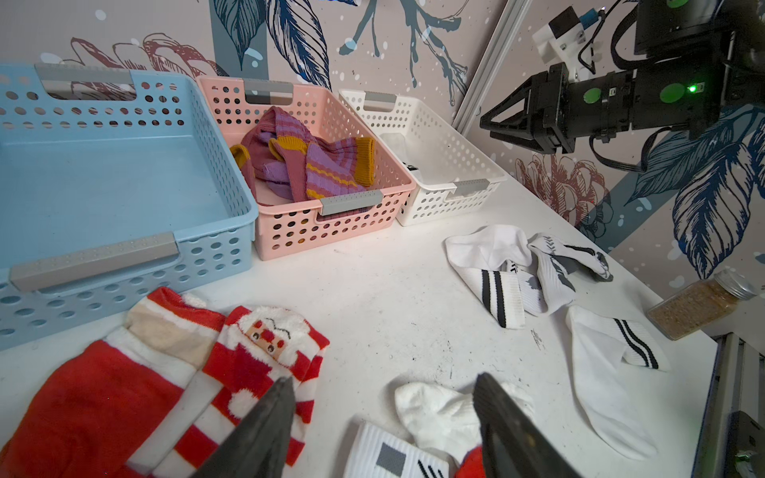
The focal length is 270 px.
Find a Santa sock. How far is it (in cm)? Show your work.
Location: (107, 397)
Edges: (67, 362), (154, 428)
Apparent span = sqrt((154 - 67)^2 + (428 - 362)^2) = 109 px
Physical span: about 7.6 cm
Distance from the camera = focal length * physical span / apparent span = 270 * 7.6 / 109 = 18.8 cm
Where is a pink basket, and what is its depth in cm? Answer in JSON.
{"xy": [293, 230], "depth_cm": 29.4}
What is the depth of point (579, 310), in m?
0.391
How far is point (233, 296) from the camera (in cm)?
27.2
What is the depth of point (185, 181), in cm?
35.2
